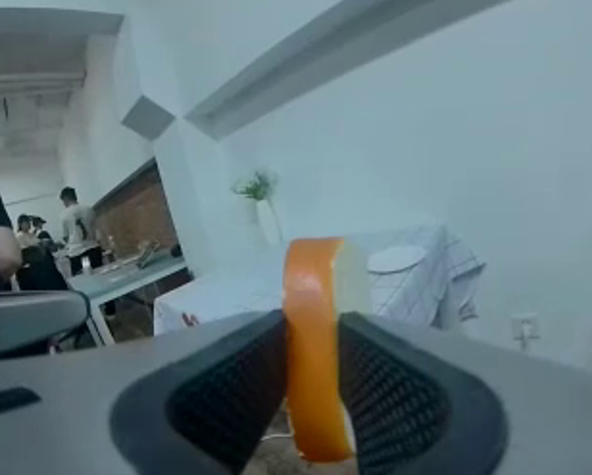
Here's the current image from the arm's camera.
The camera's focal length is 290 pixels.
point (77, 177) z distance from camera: 387 centimetres.
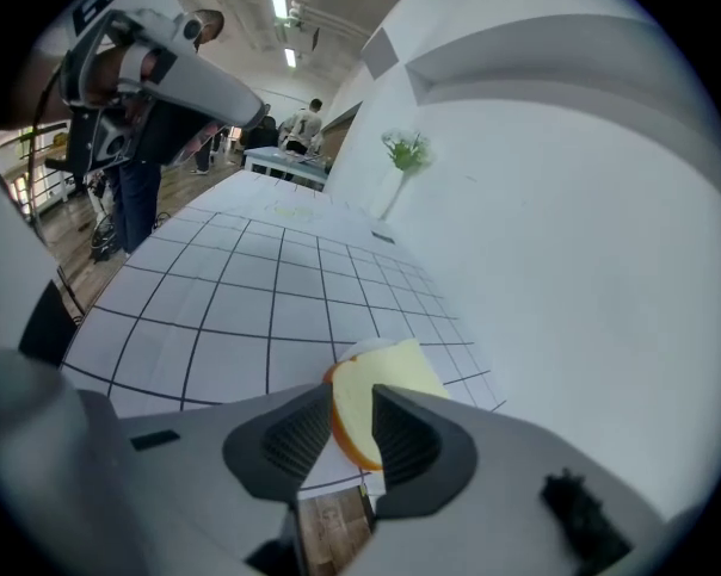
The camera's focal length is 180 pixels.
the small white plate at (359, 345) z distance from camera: 21 centimetres.
